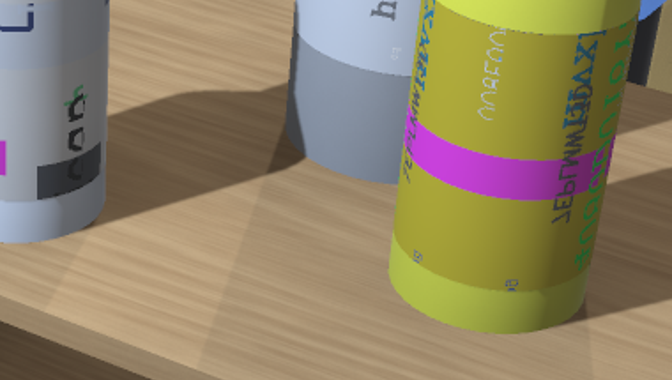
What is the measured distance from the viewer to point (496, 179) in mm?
493

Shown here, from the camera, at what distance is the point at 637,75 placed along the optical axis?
85.0 centimetres

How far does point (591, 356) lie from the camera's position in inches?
20.18

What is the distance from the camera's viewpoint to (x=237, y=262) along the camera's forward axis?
0.539m

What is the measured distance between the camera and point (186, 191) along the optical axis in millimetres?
574

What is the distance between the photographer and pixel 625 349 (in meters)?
0.517

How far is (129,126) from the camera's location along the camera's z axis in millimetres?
610

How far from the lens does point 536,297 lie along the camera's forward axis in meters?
0.514
